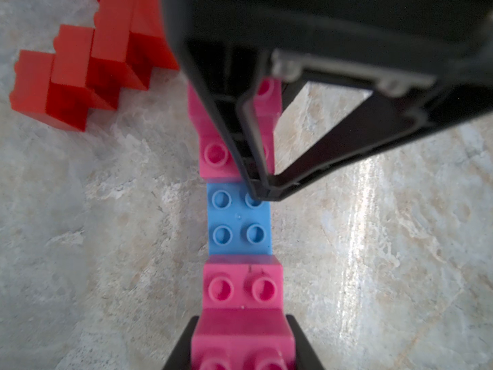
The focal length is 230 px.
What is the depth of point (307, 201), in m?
0.152
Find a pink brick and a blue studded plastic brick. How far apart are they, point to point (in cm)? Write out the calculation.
Pink brick: at (244, 341), depth ~ 7.0 cm
Blue studded plastic brick: at (239, 215), depth ~ 10.9 cm
Difference across the image ~ 3.3 cm
Depth difference = 10.9 - 7.0 = 3.9 cm
Distance = sqrt(difference across the image**2 + depth difference**2) = sqrt(3.3**2 + 3.9**2) = 5.1 cm
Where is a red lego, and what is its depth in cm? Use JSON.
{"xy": [39, 99], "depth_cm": 12.4}
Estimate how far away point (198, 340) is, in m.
0.071
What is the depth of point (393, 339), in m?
0.149
